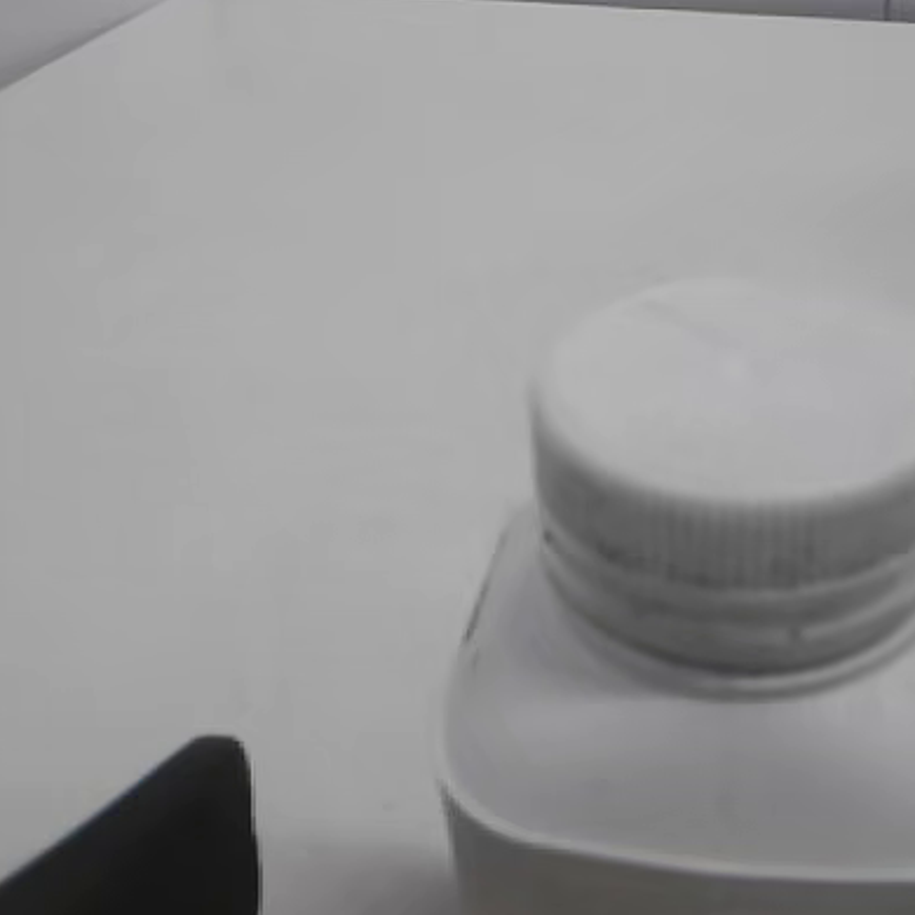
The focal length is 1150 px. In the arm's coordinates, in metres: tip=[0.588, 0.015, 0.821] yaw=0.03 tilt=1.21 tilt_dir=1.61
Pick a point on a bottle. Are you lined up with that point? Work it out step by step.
Bottle: pixel (740, 777)
Where the gripper would land, going straight down: (634, 818)
Gap right in the picture: about 0.010 m
Gap up in the picture: about -0.009 m, ignoring height (the point only appears above the landing spot because of the viewpoint)
Picture right, in the arm's axes = (cos(yaw), sin(yaw)) = (cos(0.03), sin(0.03)) = (1.000, 0.030)
Picture up, in the arm's axes = (-sin(yaw), cos(yaw)) = (-0.030, 1.000)
Move = gap right * picture right + gap up * picture up = 0.010 * (1.000, 0.030) + (-0.009) * (-0.030, 1.000) = (0.010, -0.009) m
New position = tip + move = (0.588, 0.015) + (0.010, -0.009) = (0.598, 0.006) m
Length of the move = sqrt(0.010^2 + (-0.009)^2) = 0.013 m
Lined up (within 0.02 m)? 0.013 < 0.02, so yes
